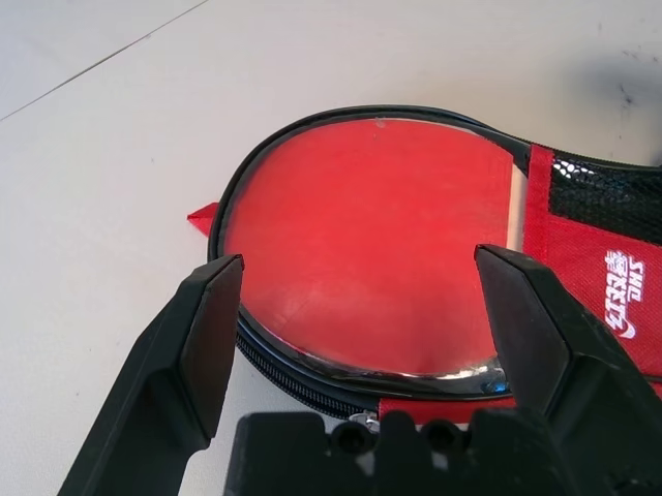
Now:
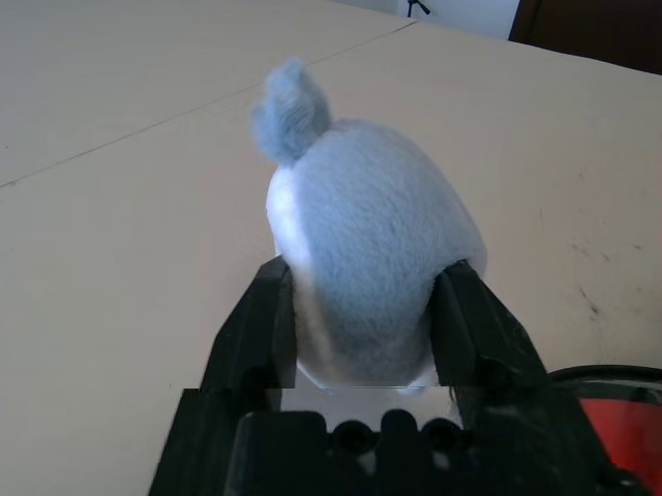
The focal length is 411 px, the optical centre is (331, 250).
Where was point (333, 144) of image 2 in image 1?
out of view
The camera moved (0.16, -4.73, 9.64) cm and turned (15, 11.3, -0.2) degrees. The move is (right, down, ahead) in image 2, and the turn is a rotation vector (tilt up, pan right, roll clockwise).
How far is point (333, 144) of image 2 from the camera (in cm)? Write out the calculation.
Match in image 1: out of view, so can't triangulate
Depth ≈ 11.1 cm
